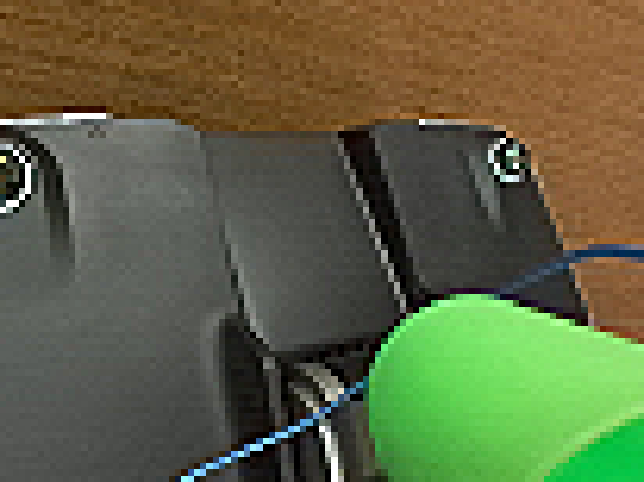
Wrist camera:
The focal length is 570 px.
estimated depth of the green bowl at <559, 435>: 5.1 in
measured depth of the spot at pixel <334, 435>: 14.0 in
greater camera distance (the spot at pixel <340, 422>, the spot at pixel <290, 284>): the spot at pixel <290, 284>
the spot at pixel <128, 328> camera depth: 16.4 in
